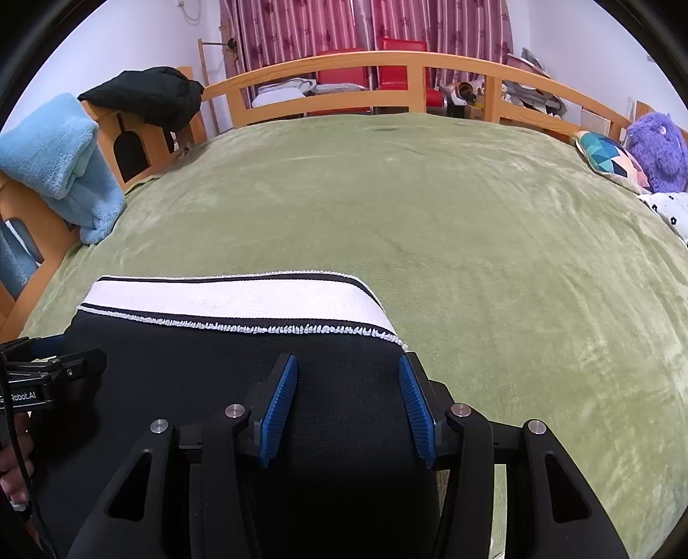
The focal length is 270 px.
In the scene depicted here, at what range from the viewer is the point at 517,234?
273 millimetres

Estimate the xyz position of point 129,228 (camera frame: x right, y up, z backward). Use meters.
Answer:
(-0.483, 0.136, -0.416)

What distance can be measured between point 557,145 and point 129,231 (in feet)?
4.242

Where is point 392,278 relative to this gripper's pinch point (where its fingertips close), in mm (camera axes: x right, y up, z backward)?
(36, 48, -108)

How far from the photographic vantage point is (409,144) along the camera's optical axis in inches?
20.68

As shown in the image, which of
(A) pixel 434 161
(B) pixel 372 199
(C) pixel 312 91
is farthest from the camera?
(C) pixel 312 91

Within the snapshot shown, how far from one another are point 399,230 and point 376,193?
0.099m

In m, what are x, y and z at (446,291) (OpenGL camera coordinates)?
(0.082, 0.000, -0.220)

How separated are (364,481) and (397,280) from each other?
7.08 inches

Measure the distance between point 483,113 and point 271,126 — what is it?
76.5 cm

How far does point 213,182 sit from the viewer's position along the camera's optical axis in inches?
19.47

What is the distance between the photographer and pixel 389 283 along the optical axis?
0.765 feet

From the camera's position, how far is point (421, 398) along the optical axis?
0.084m

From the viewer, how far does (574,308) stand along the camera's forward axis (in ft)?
0.623

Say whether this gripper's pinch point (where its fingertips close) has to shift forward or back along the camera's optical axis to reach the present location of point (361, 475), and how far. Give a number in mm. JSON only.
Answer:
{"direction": "back", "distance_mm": 50}

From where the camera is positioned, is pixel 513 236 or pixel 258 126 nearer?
pixel 513 236

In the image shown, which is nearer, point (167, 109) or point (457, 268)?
point (457, 268)

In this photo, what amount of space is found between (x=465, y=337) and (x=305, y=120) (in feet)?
2.878

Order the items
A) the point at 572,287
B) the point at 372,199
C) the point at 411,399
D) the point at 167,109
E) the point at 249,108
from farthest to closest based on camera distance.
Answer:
1. the point at 249,108
2. the point at 167,109
3. the point at 372,199
4. the point at 572,287
5. the point at 411,399

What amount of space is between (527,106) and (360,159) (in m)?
1.850

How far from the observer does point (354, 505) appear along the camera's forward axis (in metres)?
0.071

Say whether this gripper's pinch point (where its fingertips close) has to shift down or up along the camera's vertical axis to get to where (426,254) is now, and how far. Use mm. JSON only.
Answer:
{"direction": "up", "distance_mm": 73}

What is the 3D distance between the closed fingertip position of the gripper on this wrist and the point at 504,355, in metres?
0.121

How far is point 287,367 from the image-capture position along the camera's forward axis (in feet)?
0.338

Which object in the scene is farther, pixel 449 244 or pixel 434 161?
pixel 434 161

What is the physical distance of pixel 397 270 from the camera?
0.244 metres

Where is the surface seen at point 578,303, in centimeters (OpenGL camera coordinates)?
(22.8, -1.2, -19.3)
